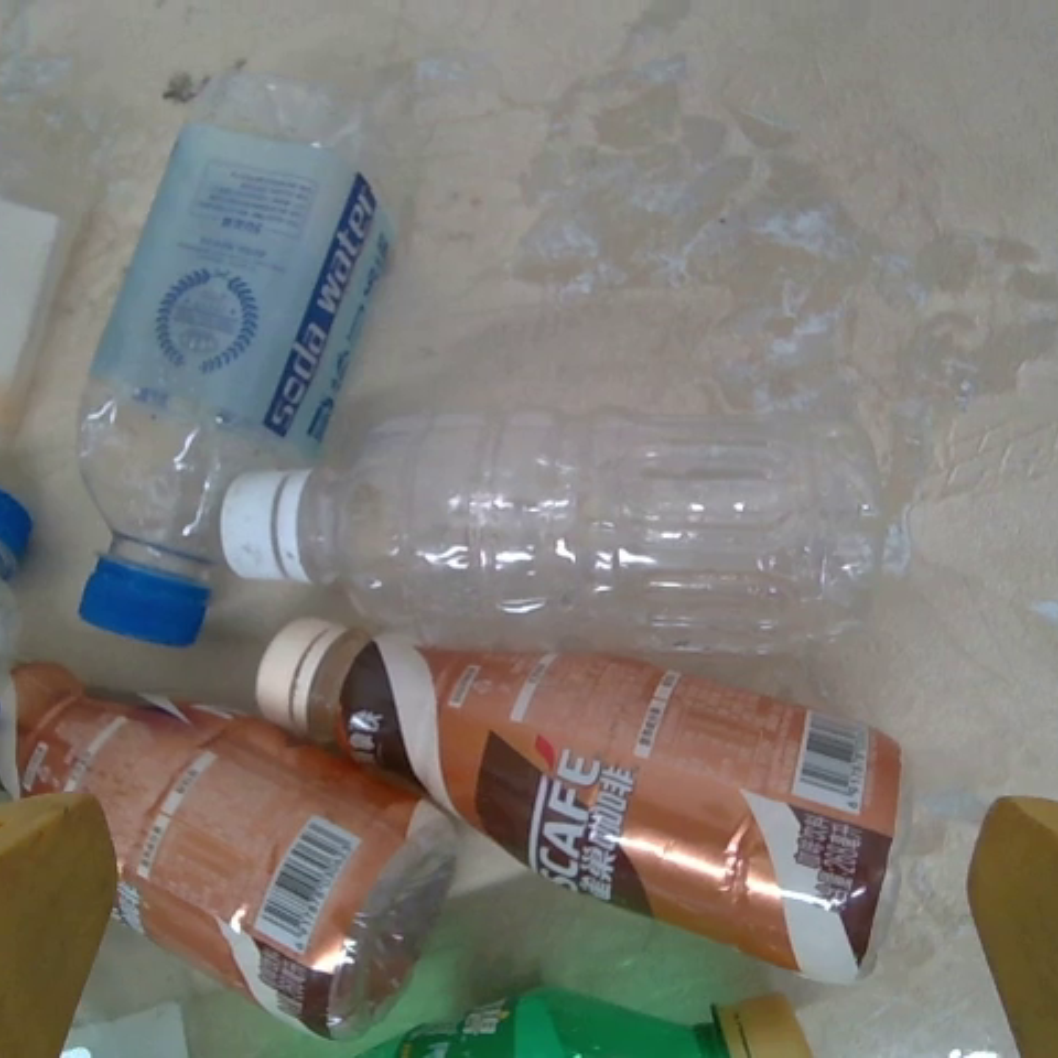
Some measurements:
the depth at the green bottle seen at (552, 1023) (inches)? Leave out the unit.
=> 7.9
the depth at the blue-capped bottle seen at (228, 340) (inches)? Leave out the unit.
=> 8.9
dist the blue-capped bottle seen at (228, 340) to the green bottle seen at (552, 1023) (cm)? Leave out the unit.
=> 18.7
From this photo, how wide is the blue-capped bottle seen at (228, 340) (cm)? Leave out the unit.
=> 6.4
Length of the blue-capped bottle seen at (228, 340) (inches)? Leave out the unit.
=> 6.4
